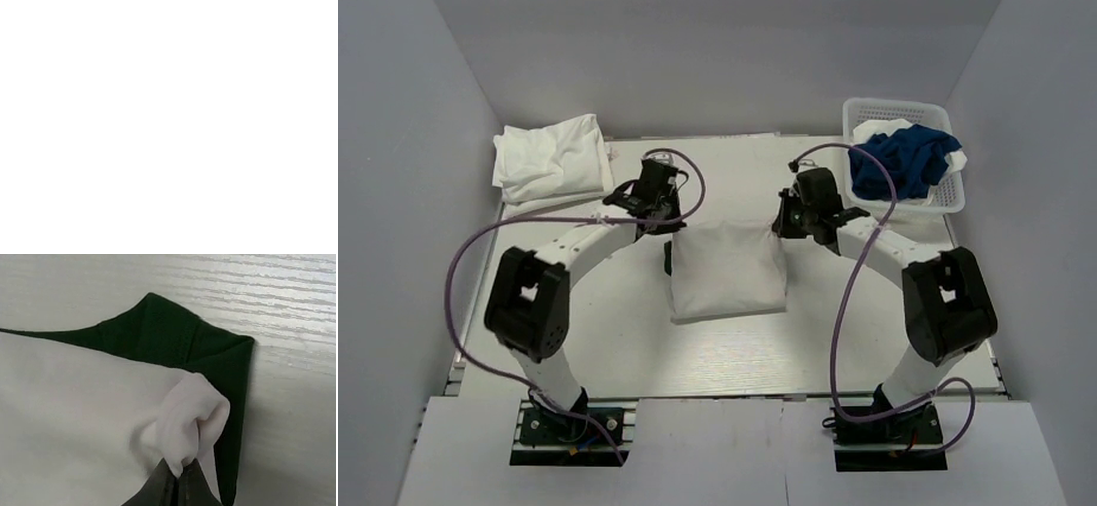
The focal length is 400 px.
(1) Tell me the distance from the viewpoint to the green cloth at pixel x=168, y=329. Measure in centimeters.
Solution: 21
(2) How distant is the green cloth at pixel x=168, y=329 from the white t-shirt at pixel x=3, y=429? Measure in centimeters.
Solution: 10
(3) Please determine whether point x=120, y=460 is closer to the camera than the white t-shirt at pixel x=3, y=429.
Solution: yep
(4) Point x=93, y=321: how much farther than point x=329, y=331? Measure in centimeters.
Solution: 4
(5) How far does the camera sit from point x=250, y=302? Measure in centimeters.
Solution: 19
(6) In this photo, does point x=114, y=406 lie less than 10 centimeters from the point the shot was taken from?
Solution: nope
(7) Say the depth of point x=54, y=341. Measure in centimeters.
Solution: 21
